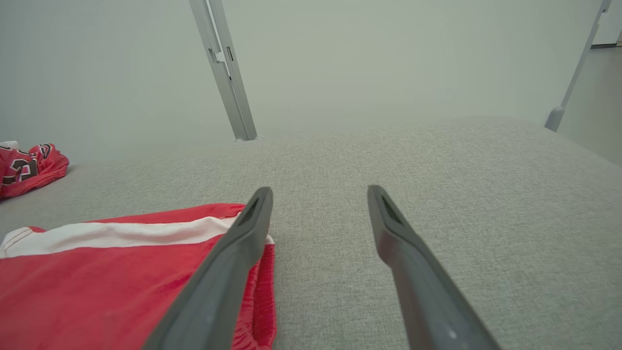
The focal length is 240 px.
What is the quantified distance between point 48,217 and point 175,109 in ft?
1.627

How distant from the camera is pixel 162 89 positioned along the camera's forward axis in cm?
69.7

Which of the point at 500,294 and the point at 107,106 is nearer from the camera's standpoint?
the point at 500,294

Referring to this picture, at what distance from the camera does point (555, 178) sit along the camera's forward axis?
10.39 inches

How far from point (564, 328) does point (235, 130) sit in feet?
2.561

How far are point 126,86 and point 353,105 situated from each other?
2.216 feet

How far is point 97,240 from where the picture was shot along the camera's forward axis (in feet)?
0.741

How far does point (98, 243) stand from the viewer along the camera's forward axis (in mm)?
225

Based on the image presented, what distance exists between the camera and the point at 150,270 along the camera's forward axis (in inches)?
7.78

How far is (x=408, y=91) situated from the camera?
27.17 inches

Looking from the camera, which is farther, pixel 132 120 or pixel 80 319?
pixel 132 120

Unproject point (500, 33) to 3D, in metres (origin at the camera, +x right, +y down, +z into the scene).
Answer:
(0.500, -0.369, 0.604)

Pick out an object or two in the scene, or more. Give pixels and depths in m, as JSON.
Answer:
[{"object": "garment", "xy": [112, 272], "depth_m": 0.202}]

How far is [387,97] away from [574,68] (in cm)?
54.8

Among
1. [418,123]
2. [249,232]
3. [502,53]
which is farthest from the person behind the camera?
[502,53]

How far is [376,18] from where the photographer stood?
0.591m

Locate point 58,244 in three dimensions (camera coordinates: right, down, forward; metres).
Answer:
(-0.251, 0.070, 0.226)

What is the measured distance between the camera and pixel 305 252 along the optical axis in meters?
0.216
